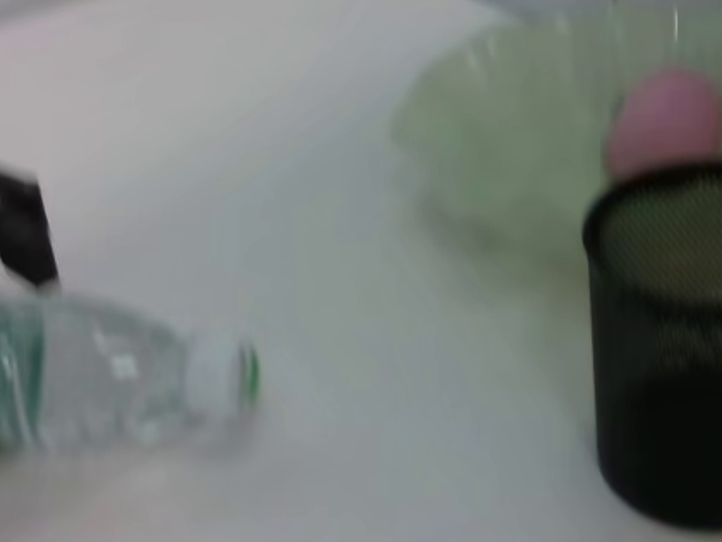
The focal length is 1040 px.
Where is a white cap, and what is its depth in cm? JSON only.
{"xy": [222, 364], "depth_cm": 38.6}
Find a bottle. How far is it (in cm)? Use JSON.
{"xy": [57, 373], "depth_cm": 39.5}
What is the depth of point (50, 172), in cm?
60.6
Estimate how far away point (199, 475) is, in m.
0.400
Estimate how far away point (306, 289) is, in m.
0.492
